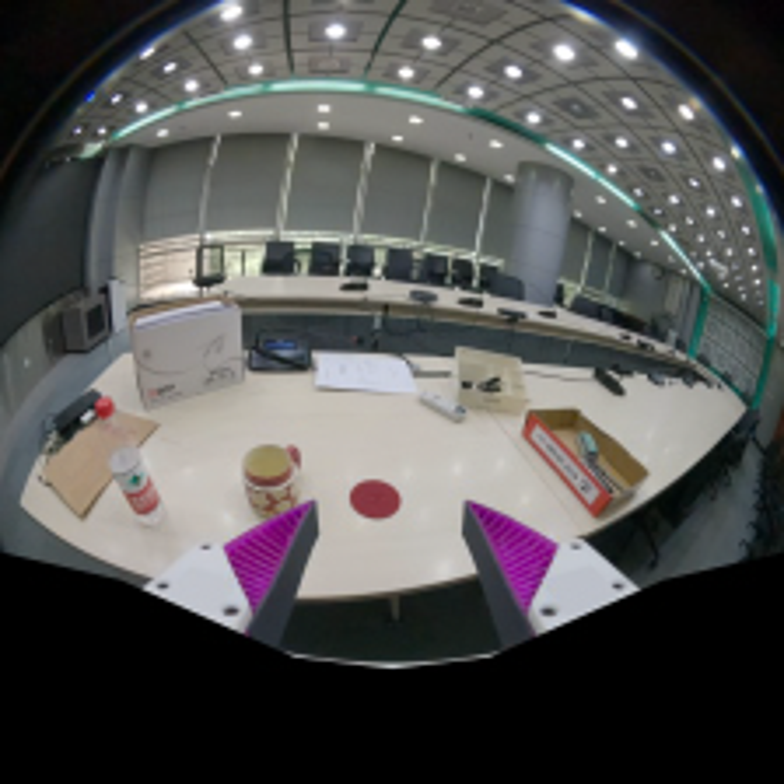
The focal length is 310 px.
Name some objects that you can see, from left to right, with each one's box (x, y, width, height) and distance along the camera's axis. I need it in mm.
- white box: [130, 301, 115, 109], 630 mm
- black office chair: [192, 245, 36, 49], 4090 mm
- patterned ceramic mug: [242, 444, 59, 74], 407 mm
- black desk phone: [248, 340, 64, 31], 895 mm
- black office chair: [259, 242, 42, 34], 4162 mm
- black office chair: [308, 242, 32, 34], 4628 mm
- white paper sheet: [315, 354, 101, 42], 924 mm
- black office chair: [343, 245, 31, 31], 4944 mm
- red round coaster: [350, 480, 52, 38], 518 mm
- black office chair: [385, 248, 28, 36], 5158 mm
- white remote control: [420, 392, 46, 32], 819 mm
- black office chair: [420, 256, 28, 31], 5484 mm
- black office chair: [452, 259, 24, 31], 5989 mm
- black office chair: [480, 262, 20, 28], 6016 mm
- black office chair: [490, 273, 35, 28], 3548 mm
- red cardboard box: [522, 410, 126, 108], 563 mm
- black office chair: [570, 294, 28, 24], 3626 mm

